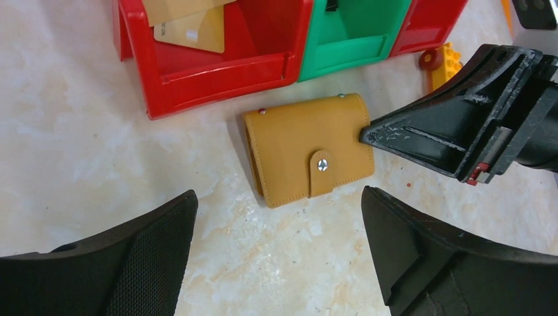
(1) Give the coordinates of the beige credit card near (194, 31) relative to where the fingertips meet when the gripper is closed, in meters, camera axes x forward, y left, z up.
Solution: [0.077, 0.072, 0.121]
(2) so where's the toy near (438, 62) relative to the camera? x, y, z please, in meters, axes x forward, y left, z up.
Solution: [0.362, -0.199, 0.123]
